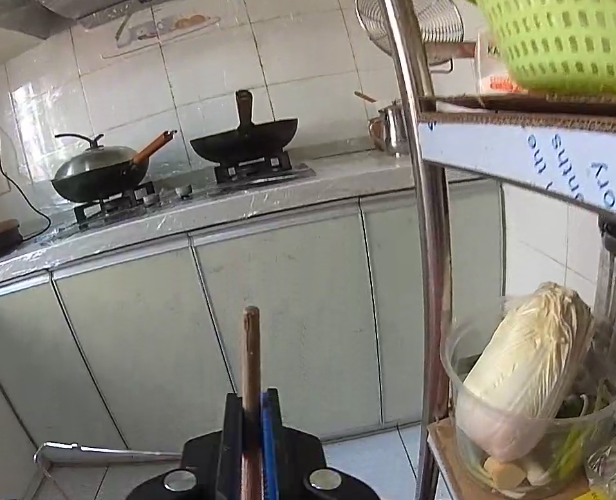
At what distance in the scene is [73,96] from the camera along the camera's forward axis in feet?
4.098

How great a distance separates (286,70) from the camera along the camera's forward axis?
1328 mm

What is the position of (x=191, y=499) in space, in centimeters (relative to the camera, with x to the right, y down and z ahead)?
(-2.3, 5.1, 6.7)

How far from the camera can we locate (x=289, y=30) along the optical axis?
1.287 meters

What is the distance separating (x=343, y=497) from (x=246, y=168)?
3.694 feet

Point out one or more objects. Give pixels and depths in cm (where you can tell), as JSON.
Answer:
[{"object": "green basket", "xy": [596, 12]}, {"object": "steel shelf post", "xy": [416, 147], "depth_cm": 41.1}, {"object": "cabbage", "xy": [532, 366], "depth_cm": 34.7}]

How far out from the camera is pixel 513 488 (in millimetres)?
340

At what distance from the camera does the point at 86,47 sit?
1201 mm

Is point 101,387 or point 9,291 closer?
point 9,291

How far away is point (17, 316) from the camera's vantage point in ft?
2.899

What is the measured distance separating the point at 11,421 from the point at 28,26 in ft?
4.630

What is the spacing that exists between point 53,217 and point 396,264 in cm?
130.5

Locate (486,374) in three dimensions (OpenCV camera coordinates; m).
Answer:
(0.192, 0.122, 0.371)

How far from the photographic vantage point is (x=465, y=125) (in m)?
0.293

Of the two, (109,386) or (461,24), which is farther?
(109,386)

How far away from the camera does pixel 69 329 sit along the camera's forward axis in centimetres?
91.4

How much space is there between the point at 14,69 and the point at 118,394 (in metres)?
1.369
